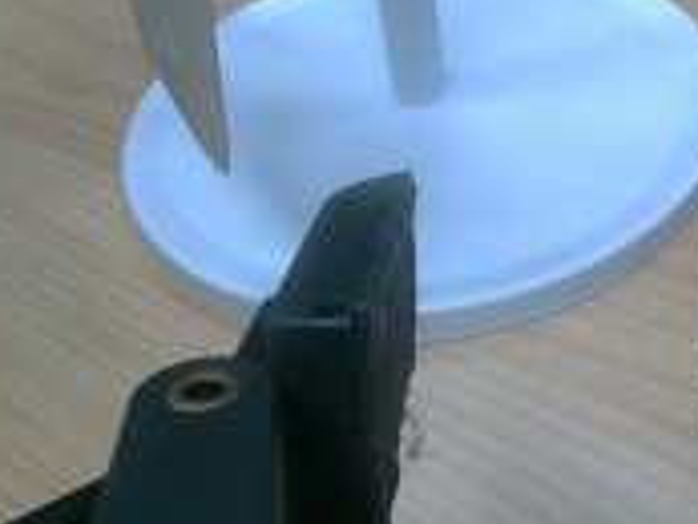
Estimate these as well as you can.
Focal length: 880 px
camera-nearest of point column 639, row 360 and point column 627, row 66 ... point column 639, row 360
point column 373, row 481 vs point column 244, row 114 closest ... point column 373, row 481
point column 570, row 195 to point column 244, row 114 dist ... 0.124 meters
point column 570, row 195 camera range ... 0.256 meters
point column 445, row 147 depth value ... 0.284 meters
point column 312, row 417 camera range ... 0.077 meters
